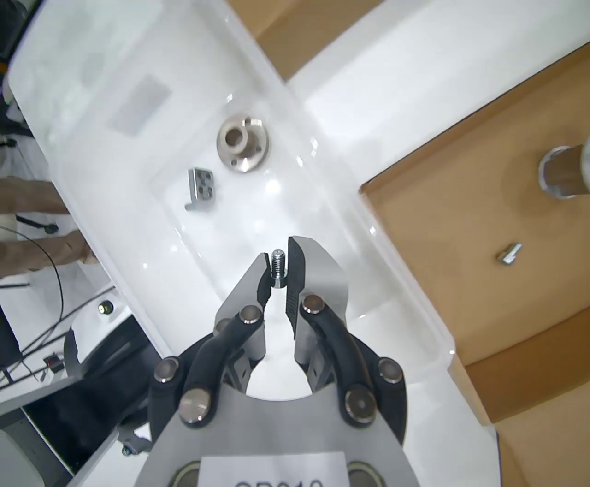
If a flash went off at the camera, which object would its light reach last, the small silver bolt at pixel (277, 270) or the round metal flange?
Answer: the round metal flange
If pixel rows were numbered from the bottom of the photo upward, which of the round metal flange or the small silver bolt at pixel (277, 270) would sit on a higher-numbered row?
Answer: the round metal flange
